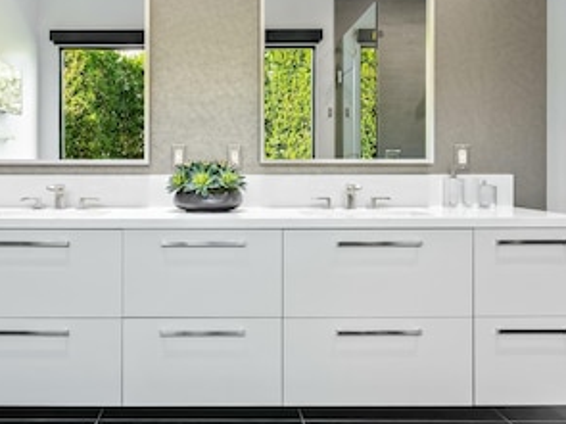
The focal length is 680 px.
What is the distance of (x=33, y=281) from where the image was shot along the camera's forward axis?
2246 millimetres

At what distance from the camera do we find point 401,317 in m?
2.38

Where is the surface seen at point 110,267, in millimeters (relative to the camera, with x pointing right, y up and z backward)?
(-590, -189, -2275)

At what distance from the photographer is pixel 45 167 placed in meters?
2.88

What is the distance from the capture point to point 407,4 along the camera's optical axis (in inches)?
118

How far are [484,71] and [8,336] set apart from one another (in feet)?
7.31

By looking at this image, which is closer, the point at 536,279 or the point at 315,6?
the point at 536,279

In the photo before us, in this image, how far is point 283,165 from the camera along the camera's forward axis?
117 inches

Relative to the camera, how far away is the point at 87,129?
288cm

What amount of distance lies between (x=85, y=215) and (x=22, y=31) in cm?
105

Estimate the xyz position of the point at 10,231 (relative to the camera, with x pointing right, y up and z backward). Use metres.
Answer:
(-0.93, -0.07, -2.23)

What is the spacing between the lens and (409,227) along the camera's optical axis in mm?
2379

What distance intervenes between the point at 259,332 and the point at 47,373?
736mm

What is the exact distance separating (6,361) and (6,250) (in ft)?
1.24

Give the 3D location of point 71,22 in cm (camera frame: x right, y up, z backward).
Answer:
(-91, 82, -285)

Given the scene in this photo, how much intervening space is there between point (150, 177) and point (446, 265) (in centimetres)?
129

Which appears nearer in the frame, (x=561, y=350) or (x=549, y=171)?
(x=561, y=350)

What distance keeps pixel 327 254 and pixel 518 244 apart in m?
0.65

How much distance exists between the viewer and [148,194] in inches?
116

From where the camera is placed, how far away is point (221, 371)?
2.32m
